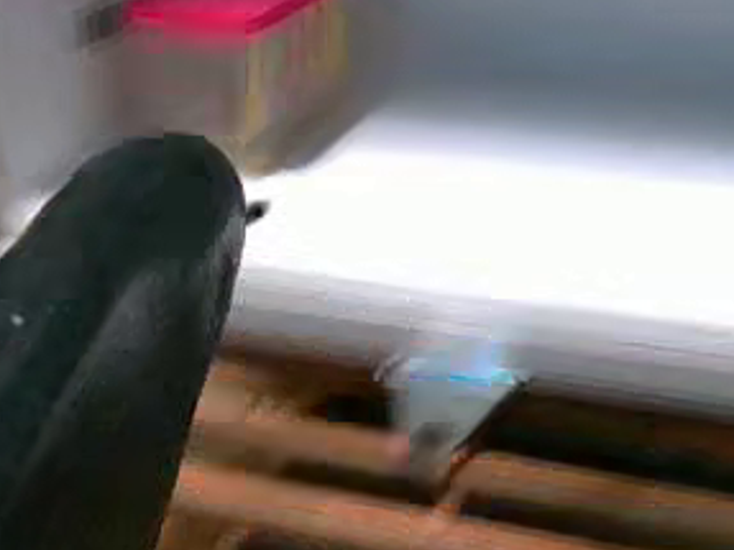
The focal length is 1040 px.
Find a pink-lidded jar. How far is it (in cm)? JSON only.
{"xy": [239, 44], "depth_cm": 38.9}
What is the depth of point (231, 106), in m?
0.403
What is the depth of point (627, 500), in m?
0.317
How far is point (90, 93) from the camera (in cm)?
41.5
